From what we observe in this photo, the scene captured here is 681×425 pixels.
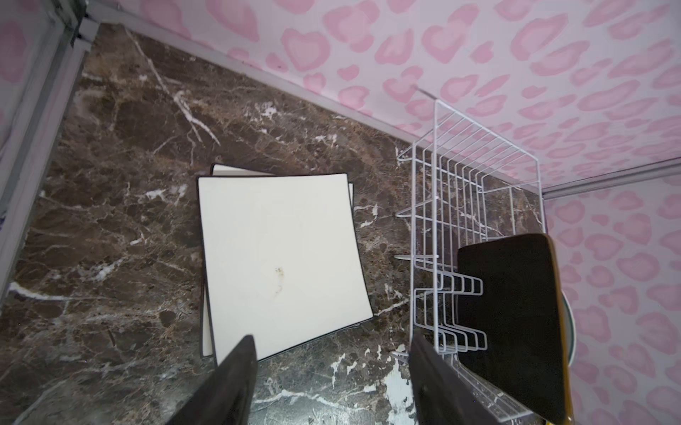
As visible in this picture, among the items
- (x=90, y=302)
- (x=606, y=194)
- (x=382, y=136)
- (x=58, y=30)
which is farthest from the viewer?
(x=606, y=194)

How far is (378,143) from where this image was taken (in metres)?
0.476

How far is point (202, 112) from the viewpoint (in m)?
0.330

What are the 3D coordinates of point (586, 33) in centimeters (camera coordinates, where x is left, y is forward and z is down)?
(-34.5, 32.3, -22.6)

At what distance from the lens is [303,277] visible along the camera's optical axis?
335 millimetres

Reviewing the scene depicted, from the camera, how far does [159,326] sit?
0.269 metres

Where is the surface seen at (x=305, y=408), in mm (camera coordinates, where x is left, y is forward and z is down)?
(36, 326, 252)

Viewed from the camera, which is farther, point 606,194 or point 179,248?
point 606,194

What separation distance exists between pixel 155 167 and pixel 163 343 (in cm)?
19.3

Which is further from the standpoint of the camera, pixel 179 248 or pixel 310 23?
pixel 310 23

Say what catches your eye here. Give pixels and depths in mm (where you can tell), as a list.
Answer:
- white wire dish rack (479,158)
- dark brown square plate (511,312): 334 mm

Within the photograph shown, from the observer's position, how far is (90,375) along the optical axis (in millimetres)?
237

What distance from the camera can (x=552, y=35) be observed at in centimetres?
32.8

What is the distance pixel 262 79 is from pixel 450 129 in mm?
399

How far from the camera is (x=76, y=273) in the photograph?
0.805 ft

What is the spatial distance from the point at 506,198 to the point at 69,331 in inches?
34.61

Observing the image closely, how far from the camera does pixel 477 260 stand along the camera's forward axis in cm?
42.4

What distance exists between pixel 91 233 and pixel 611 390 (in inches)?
46.09
